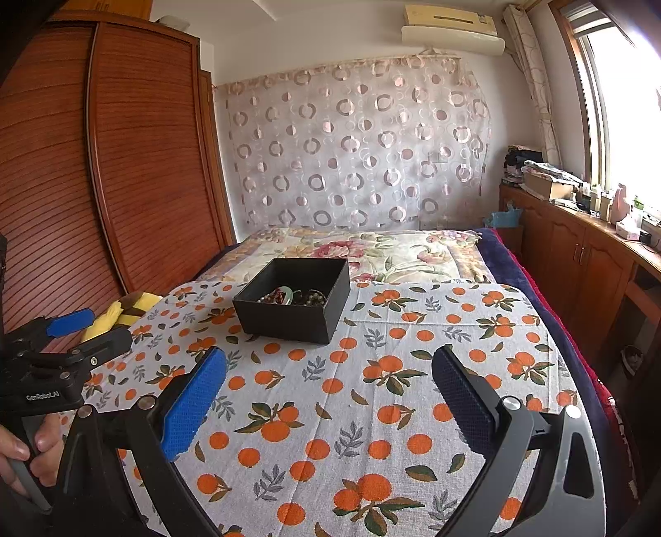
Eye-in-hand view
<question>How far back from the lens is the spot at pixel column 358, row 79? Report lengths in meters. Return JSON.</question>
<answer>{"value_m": 1.589}</answer>
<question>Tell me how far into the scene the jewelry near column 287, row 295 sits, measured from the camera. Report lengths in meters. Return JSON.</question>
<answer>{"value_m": 0.339}</answer>
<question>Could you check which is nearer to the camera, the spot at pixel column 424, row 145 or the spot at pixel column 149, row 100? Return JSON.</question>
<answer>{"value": "spot at pixel column 149, row 100"}</answer>
